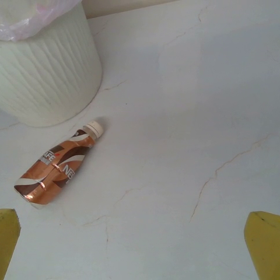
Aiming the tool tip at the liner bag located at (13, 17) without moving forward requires 12.2 cm to the left and 8.0 cm up.
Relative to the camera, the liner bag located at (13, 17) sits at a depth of 23.5 cm.
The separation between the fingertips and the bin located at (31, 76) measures 28.8 cm.
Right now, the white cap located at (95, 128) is 30.4 cm from the gripper tips.
